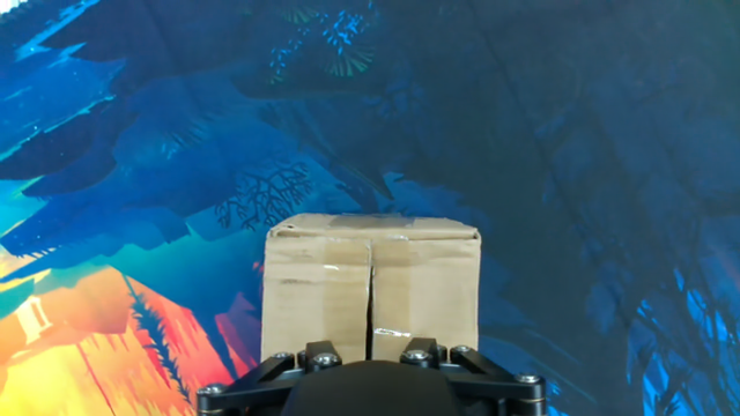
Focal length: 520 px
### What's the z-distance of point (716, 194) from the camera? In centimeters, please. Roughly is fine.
40 cm

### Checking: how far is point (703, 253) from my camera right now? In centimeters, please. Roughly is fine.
40 cm

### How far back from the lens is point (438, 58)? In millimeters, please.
398 mm

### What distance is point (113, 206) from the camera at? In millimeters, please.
404 mm

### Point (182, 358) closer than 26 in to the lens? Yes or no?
Yes

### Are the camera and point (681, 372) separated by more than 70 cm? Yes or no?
No

